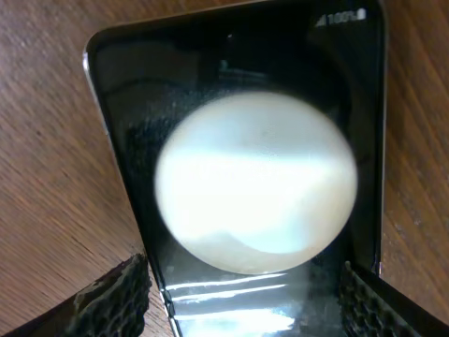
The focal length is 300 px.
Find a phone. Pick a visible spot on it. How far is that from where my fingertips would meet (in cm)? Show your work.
Where the fingertips would meet: at (246, 276), depth: about 9.5 cm
Phone: at (299, 48), depth: about 7.5 cm
Ahead = object depth - fingertip depth = 7.5 - 9.5 = -2.0 cm
Right of the fingertips: about 1.3 cm
Down from the fingertips: about -6.4 cm
Total distance = sqrt(ahead^2 + right^2 + down^2) = sqrt((-2.0)^2 + 1.3^2 + (-6.4)^2) = 6.8 cm
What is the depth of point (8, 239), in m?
0.105
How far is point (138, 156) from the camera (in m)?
0.085
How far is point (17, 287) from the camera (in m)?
0.113
